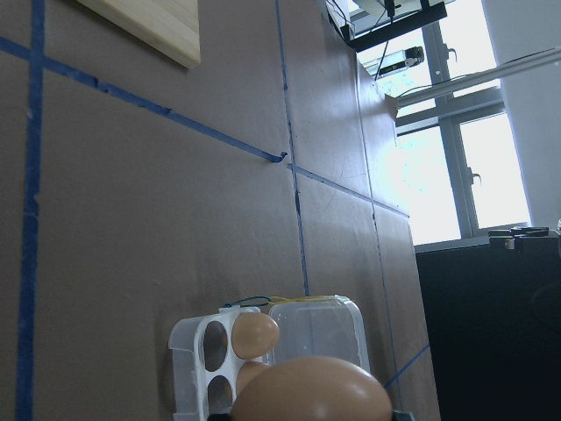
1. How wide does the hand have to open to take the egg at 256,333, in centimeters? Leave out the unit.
4.5
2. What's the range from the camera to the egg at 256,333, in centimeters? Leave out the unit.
37.8
